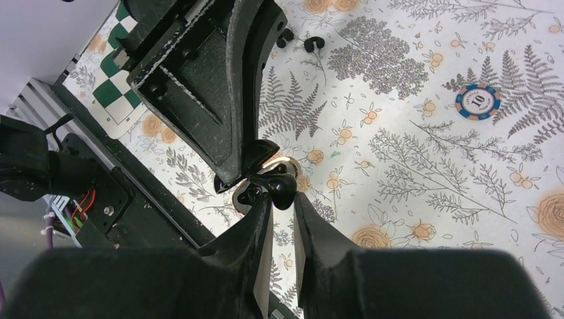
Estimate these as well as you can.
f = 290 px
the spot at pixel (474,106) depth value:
30 centimetres
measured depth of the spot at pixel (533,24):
30 centimetres
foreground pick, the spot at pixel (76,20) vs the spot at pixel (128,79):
the spot at pixel (128,79)
